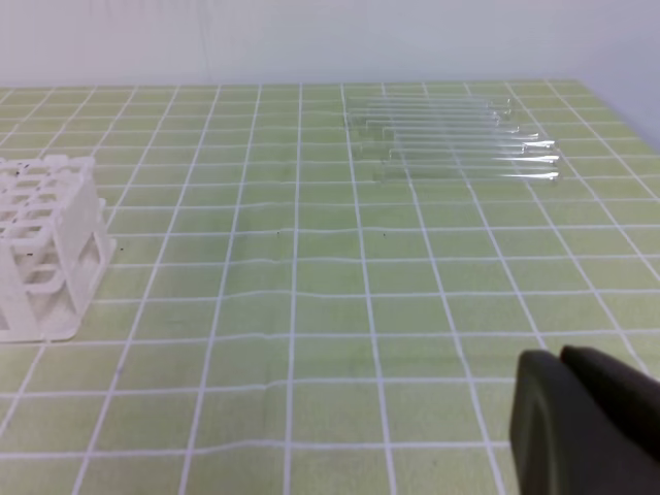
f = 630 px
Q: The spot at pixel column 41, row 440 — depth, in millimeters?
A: 298 mm, roughly.
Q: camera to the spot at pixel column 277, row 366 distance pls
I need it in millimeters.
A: Looks like 337 mm.
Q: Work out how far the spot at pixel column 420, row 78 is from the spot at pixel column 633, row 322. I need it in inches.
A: Somewhere around 17.4 in.
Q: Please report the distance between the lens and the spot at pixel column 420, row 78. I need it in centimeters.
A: It's 72.8 cm away.
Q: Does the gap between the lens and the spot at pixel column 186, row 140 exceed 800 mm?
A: No.
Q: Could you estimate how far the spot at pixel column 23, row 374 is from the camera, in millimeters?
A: 335 mm, roughly.
